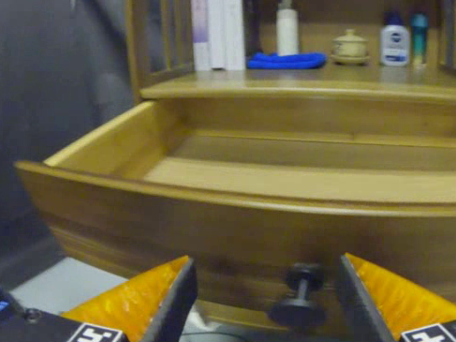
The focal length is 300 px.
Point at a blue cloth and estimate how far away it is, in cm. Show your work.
Position in the image: (307, 60)
Endpoints: (247, 62), (325, 60)
Size in the image = √((325 − 247)² + (62 − 60)²) = 78 px
Real size ≈ 15.3 cm
Distance from the camera = focal length × real size ÷ size in the image = 300 × 15.3 ÷ 78 = 58.8 cm
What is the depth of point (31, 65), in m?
0.803
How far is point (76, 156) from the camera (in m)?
0.267
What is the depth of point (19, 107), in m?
0.786
